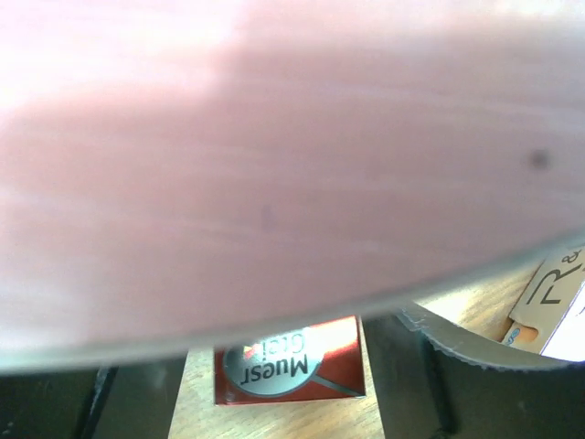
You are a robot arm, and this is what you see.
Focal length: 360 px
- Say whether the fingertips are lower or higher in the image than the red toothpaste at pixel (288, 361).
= higher
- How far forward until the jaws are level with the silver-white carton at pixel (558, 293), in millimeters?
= 6
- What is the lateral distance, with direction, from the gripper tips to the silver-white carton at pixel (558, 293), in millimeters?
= right by 133
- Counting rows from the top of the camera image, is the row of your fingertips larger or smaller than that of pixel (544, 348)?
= smaller
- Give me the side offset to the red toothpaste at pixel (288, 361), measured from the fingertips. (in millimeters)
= right by 4
